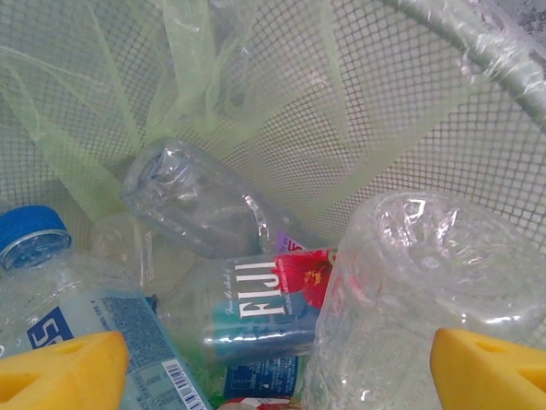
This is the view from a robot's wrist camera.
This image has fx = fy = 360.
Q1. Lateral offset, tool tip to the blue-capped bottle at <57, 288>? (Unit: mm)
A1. left by 89

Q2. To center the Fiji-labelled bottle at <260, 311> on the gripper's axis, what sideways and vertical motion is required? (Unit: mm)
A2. left by 9, down by 60

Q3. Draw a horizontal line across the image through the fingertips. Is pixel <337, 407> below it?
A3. yep

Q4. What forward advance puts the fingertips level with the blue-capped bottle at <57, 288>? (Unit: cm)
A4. 4.9

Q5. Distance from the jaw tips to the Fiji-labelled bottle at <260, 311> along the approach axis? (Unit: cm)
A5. 8.5

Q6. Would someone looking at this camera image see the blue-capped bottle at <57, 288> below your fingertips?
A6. nope

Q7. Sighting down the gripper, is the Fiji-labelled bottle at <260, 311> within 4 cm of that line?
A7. nope

